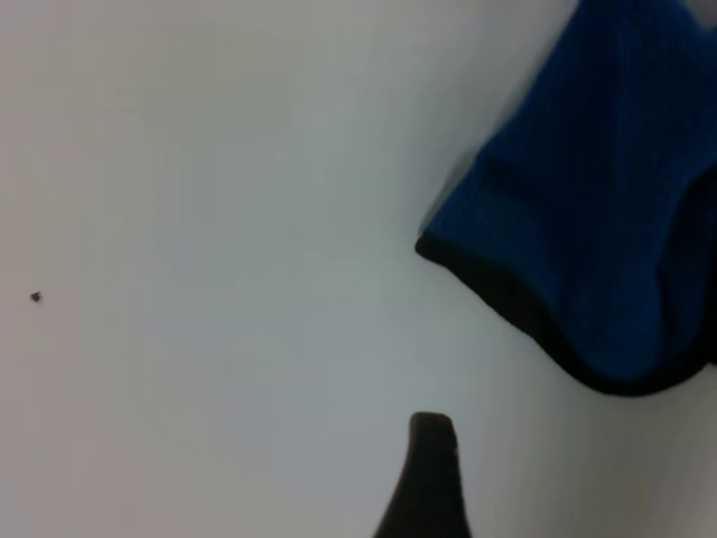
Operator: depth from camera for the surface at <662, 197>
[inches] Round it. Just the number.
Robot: 7
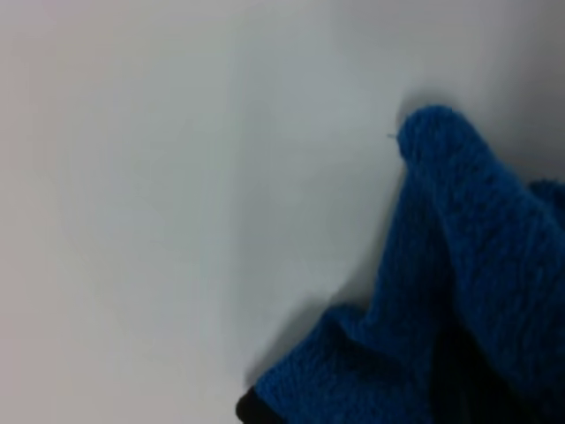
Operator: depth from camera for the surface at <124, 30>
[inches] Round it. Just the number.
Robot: 5
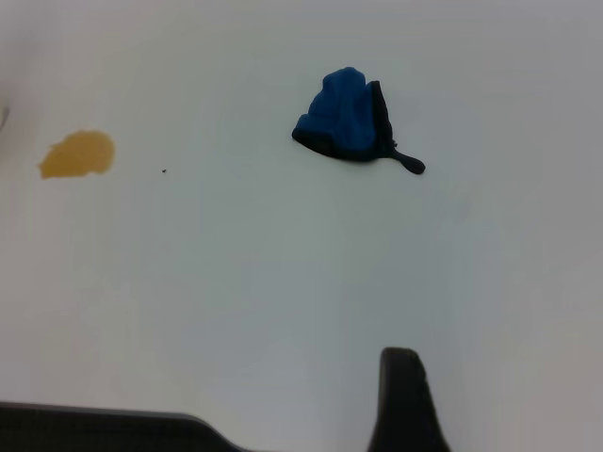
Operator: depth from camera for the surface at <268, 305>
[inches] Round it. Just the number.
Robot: 20
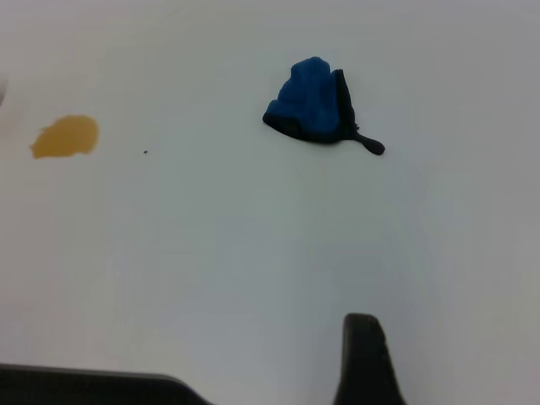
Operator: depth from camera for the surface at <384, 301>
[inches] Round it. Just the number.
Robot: 19
